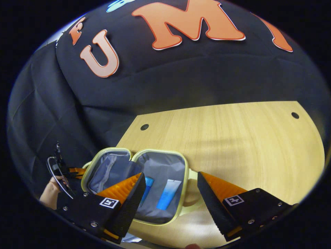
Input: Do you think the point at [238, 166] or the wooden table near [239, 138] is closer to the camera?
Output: The nearer one is the point at [238, 166].
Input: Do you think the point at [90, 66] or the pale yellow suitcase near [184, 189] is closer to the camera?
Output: The nearer one is the pale yellow suitcase near [184, 189].
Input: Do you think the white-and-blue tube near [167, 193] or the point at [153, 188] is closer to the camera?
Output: The nearer one is the white-and-blue tube near [167, 193].
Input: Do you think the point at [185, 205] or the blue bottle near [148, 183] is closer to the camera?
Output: The nearer one is the point at [185, 205].
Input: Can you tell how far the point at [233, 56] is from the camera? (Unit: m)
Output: The point at [233, 56] sits about 0.281 metres away.
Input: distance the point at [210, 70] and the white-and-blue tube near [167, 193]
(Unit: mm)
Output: I'd say 517 millimetres.
